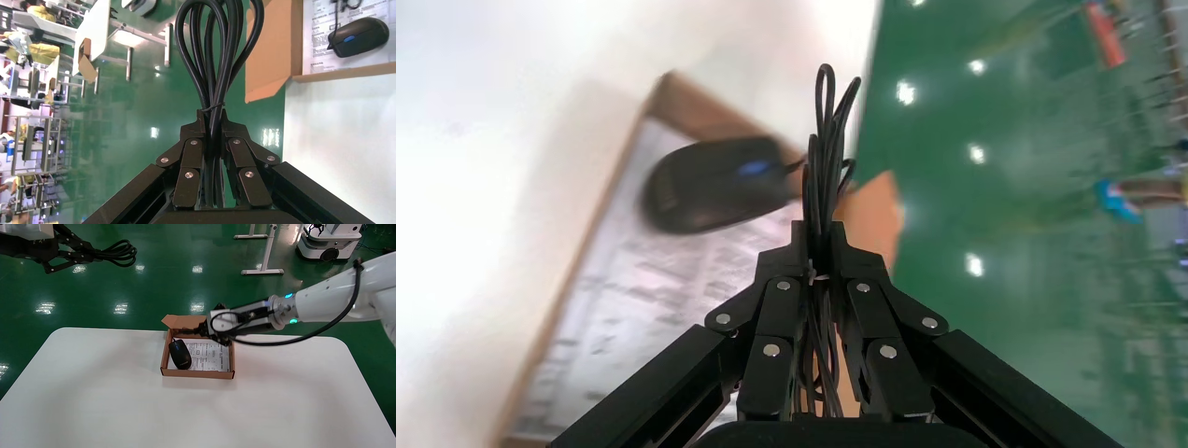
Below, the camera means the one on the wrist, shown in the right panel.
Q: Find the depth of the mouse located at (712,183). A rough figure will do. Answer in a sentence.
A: The camera is 11 inches from the mouse located at (712,183).
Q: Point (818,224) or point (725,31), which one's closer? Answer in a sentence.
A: Point (818,224) is the nearer one.
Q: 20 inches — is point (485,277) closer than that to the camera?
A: yep
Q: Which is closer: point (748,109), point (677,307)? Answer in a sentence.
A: It looks like point (677,307) is nearer.
